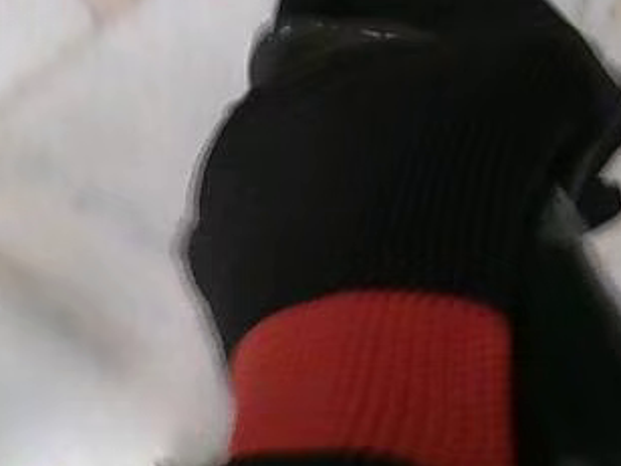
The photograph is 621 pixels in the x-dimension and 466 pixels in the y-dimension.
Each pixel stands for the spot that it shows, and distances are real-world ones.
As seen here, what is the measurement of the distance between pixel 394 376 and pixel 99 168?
604 millimetres

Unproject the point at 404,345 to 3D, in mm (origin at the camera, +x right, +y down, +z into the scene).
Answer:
(9, 11, 81)

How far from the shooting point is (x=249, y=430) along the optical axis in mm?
82

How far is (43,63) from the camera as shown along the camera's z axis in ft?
2.163

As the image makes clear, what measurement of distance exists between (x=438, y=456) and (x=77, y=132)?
0.621 m

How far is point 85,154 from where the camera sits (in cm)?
65.4

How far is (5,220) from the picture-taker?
2.138ft

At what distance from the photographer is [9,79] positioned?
0.658 meters

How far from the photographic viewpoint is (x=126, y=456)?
640 millimetres

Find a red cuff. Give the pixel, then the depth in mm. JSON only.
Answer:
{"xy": [376, 390], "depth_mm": 78}

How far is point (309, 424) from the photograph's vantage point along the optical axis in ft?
0.253

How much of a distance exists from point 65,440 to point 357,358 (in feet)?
2.002

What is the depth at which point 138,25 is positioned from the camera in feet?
2.172

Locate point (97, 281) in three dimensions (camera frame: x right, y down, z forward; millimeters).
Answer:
(-166, 38, 647)
